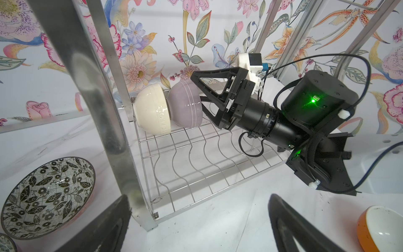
[request] Which way must you shift to be aligned with the dish rack at [104, 98]: left or right?
[reply] left
[request] In the tool frame, what's the up-or-down component of the offset to the dish rack at [104, 98] from the tool axis?
[reply] 5.2cm up
[request] In the direction the gripper is pointing, how far off is the dish rack at [104, 98]?
[reply] 5.1cm
